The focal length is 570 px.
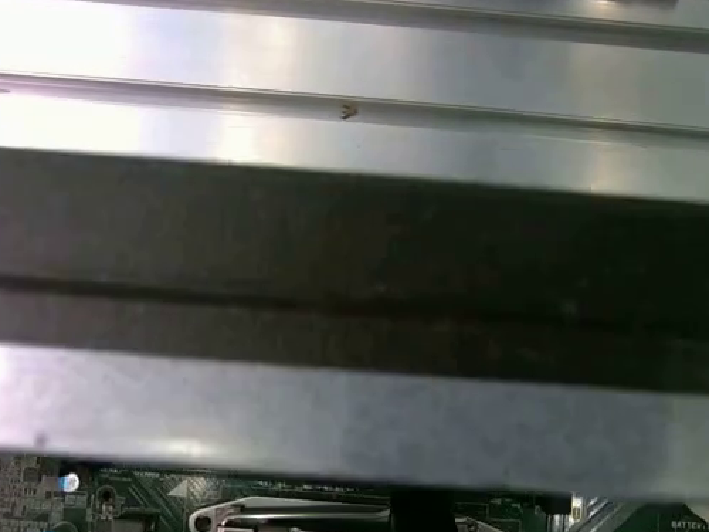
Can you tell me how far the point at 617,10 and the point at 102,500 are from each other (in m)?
0.250

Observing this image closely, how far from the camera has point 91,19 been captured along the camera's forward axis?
0.218m

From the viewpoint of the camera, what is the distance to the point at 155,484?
179 mm

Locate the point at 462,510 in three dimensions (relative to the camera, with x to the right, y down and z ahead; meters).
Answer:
(0.034, 0.078, 0.174)

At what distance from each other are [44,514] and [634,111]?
0.250 meters

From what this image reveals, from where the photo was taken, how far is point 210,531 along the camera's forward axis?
17.5 centimetres

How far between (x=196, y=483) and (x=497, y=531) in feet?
0.319

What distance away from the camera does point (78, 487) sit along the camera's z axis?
17.7 centimetres

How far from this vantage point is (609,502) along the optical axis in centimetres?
17.3

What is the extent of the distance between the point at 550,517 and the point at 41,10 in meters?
0.254

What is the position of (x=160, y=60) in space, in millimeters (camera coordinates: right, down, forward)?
(-73, -78, 220)

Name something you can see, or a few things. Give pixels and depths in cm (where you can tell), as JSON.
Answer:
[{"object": "cover", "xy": [289, 519], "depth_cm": 17.3}, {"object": "case wall", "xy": [389, 273]}]

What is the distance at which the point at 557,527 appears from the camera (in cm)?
17.3

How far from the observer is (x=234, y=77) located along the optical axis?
219 millimetres

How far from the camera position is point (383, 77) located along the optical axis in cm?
21.5
